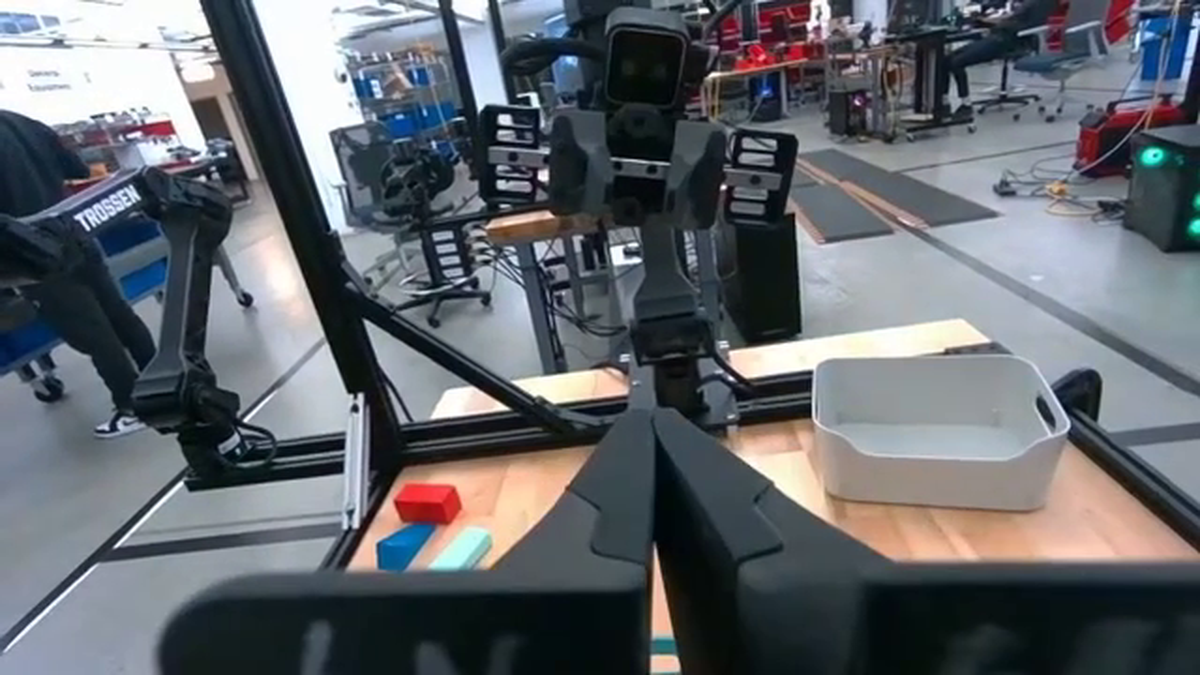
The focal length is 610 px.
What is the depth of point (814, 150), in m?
5.384
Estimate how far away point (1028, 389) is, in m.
0.541
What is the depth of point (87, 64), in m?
3.975
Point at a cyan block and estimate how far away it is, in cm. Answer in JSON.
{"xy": [464, 552], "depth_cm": 55.7}
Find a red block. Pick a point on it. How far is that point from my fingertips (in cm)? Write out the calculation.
Where the fingertips would meet: at (655, 434), depth ≈ 10.9 cm
Red block: at (426, 503), depth ≈ 61.3 cm
Ahead = object depth − fingertip depth = 61.3 − 10.9 = 50.4 cm
Right of the fingertips ≈ -18.4 cm
Down from the fingertips ≈ 15.7 cm
Total distance = √(ahead² + right² + down²) = √(50.4² + (-18.4)² + 15.7²) = 55.9 cm
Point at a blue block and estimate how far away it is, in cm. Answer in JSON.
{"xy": [398, 550], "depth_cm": 57.9}
